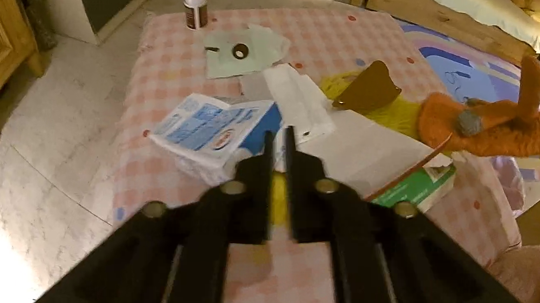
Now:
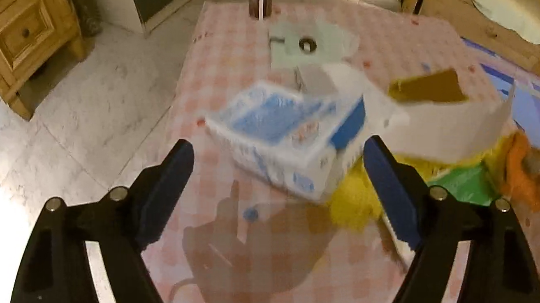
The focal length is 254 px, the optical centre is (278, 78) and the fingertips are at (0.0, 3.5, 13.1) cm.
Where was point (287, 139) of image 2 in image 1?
[207, 148]
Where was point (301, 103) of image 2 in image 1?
[227, 111]
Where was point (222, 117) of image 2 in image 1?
[160, 129]
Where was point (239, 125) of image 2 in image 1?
[174, 136]
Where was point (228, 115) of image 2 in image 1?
[165, 127]
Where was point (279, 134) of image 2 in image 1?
[204, 142]
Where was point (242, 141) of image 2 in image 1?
[175, 151]
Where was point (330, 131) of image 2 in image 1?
[242, 138]
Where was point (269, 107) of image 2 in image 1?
[200, 117]
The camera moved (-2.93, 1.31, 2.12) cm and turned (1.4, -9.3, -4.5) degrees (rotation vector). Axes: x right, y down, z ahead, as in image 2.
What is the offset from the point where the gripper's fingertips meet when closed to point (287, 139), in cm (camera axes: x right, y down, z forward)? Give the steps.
Same point in image 1: (207, 148)
Lens distortion: too large to triangulate
Depth by eye ≈ 14.5 cm
Right of the camera = (x - centre x) · depth / focal length = (287 - 278) · 14.5 / 254 = 0.5 cm
Down from the camera = (y - centre y) · depth / focal length = (139 - 78) · 14.5 / 254 = 3.5 cm
Offset = (right, down, depth) - fingertips = (0.5, 3.5, 14.5) - (0.0, 3.5, 13.1) = (0.5, 0.0, 1.4) cm
Between the fingers? maybe
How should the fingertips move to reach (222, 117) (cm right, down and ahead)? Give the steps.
Same point in image 1: (160, 129)
Lens distortion: too large to triangulate
Depth by eye ≈ 19.0 cm
Right of the camera = (x - centre x) · depth / focal length = (222 - 278) · 19.0 / 254 = -4.2 cm
Down from the camera = (y - centre y) · depth / focal length = (117 - 78) · 19.0 / 254 = 2.9 cm
Offset = (right, down, depth) - fingertips = (-4.2, 2.9, 19.0) - (0.0, 3.5, 13.1) = (-4.2, -0.6, 5.9) cm
Between the fingers? no
